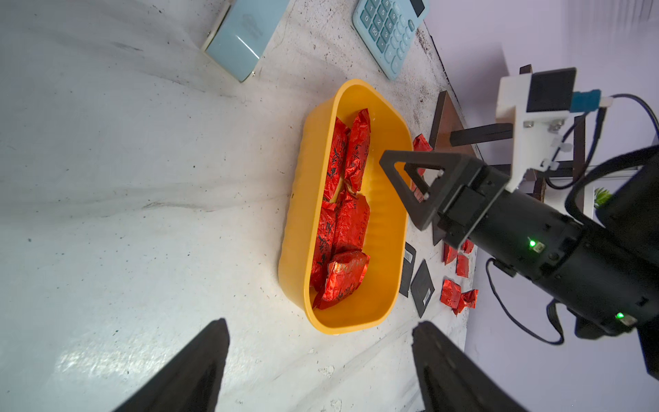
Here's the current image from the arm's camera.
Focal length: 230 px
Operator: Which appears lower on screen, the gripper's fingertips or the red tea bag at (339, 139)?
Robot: The gripper's fingertips.
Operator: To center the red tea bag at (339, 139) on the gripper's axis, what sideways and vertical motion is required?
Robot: Right: 0.019 m; up: 0.026 m.
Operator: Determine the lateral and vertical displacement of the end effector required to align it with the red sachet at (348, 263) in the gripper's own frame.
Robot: Right: 0.028 m; down: 0.086 m.
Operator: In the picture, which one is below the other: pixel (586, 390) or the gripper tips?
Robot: Pixel (586, 390).
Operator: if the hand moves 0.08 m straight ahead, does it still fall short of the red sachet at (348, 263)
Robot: Yes.
